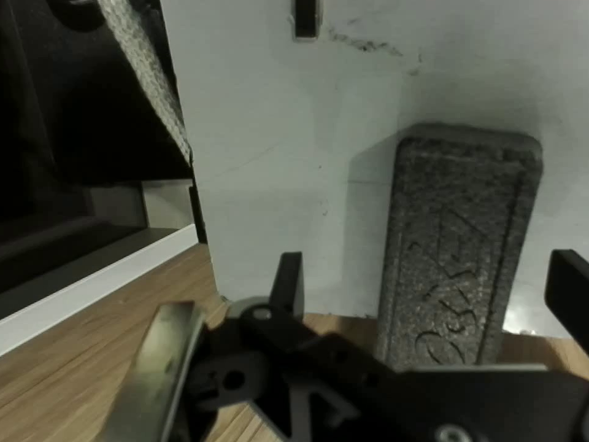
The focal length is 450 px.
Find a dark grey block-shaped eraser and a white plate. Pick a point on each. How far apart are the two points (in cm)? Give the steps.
Dark grey block-shaped eraser: pixel (454, 233), depth ≈ 16.8 cm
White plate: pixel (273, 202), depth ≈ 22.1 cm
Gap in the image plane ≈ 7.7 cm
Depth gap = 22.1 − 16.8 = 5.3 cm
Distance = √(gap in the image plane² + depth gap²) = √(7.7² + 5.3²) = 9.3 cm
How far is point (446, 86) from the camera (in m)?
0.18
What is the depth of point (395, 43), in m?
0.18
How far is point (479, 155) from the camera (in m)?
0.16
